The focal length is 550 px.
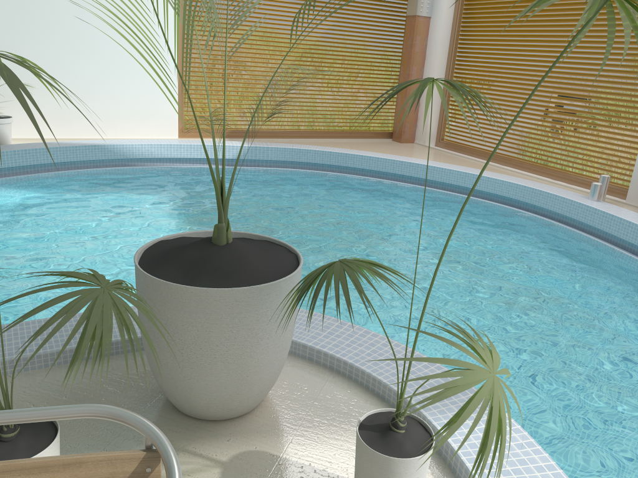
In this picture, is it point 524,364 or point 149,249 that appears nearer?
point 149,249

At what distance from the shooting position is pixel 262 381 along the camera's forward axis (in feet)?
7.11

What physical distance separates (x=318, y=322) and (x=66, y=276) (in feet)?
5.54

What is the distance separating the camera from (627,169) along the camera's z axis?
7102mm

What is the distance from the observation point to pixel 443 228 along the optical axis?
6.01m

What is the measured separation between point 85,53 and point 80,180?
82.6 inches

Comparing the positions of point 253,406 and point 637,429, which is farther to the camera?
point 637,429

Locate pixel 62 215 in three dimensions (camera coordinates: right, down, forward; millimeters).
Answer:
(-2527, -230, 5446)

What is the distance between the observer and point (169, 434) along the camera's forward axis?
2139 mm

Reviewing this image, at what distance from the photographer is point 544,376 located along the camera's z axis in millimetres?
3246

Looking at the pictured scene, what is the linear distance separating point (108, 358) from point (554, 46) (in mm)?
8274

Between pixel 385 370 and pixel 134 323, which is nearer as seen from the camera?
pixel 385 370

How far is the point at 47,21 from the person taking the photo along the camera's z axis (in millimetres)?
7382

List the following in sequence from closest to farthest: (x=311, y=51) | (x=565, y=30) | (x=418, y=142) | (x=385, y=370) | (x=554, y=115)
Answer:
(x=385, y=370)
(x=565, y=30)
(x=418, y=142)
(x=554, y=115)
(x=311, y=51)

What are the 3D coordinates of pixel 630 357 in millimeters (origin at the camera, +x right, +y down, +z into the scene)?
(1999, 763, 3550)

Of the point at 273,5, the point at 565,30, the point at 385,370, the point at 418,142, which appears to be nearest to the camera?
the point at 385,370

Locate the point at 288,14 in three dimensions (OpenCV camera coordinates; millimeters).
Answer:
(-842, -6149, 15085)

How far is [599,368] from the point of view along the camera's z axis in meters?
3.39

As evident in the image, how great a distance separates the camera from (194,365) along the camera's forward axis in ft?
6.63

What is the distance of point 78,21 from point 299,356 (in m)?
6.77

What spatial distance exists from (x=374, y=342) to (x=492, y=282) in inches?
84.9

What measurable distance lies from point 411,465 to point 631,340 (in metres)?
2.83

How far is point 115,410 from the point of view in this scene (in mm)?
1111
